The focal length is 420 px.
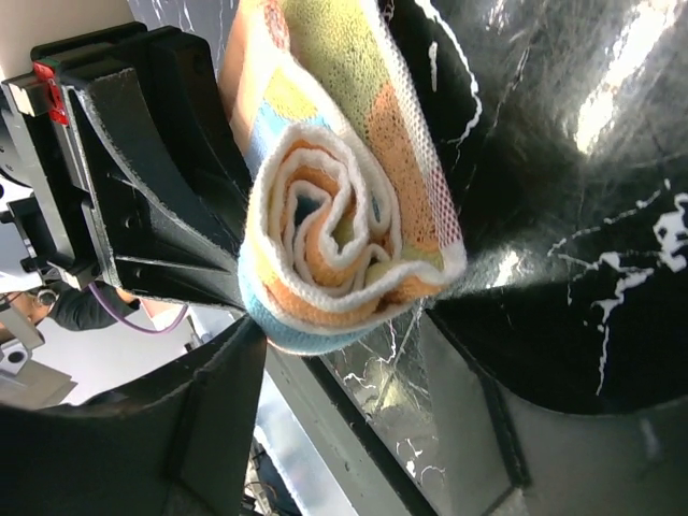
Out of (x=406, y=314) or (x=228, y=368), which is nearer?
(x=228, y=368)

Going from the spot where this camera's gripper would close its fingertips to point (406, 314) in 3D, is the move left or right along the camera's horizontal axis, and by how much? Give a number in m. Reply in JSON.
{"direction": "right", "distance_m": 0.025}

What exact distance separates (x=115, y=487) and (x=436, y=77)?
105mm

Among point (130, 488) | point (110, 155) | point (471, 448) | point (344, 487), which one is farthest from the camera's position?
point (344, 487)

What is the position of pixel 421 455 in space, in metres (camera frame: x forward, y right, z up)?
(0.208, 0.037, -0.096)

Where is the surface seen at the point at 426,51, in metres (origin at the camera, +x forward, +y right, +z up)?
(0.104, 0.019, 0.053)

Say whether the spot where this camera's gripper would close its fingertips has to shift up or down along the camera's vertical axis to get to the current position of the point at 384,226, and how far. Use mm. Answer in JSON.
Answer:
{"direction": "up", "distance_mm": 29}

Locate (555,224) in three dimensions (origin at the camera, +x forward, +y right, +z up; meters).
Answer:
(0.094, 0.046, 0.009)

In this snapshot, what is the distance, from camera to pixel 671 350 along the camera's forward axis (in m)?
0.084

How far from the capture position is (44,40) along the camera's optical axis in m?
0.137

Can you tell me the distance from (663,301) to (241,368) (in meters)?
0.094

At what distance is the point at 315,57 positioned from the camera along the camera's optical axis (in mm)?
117

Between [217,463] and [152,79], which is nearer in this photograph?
[217,463]

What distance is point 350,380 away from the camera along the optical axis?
24.8 cm

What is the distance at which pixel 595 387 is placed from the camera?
10.3 centimetres

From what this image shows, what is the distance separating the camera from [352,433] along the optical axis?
0.939 ft

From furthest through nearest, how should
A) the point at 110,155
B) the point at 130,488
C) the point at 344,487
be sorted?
the point at 344,487
the point at 110,155
the point at 130,488

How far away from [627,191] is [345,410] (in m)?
0.245

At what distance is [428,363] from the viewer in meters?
0.131

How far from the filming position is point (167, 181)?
15.8 centimetres

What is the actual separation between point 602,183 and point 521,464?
5.5 centimetres

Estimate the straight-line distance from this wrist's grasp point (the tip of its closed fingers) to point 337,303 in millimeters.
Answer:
52

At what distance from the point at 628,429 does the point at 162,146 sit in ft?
0.534

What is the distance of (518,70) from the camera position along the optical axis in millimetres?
86

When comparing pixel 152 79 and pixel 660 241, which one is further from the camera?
pixel 152 79

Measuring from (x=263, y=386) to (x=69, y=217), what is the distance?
387mm

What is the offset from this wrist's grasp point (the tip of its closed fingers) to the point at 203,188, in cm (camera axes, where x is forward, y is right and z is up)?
(3.8, -6.3, 5.2)
